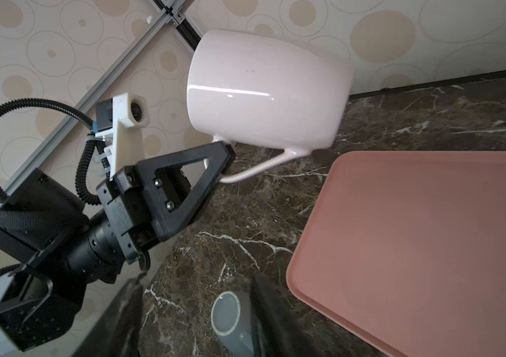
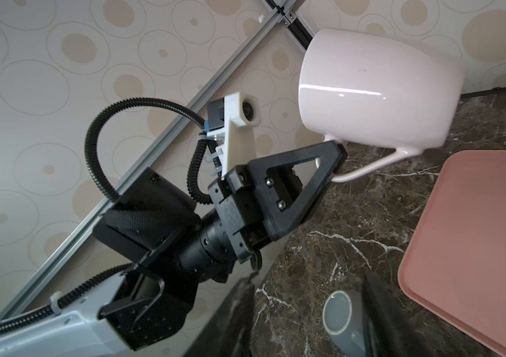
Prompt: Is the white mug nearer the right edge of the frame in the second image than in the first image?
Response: yes

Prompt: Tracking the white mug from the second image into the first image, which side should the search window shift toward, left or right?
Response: left

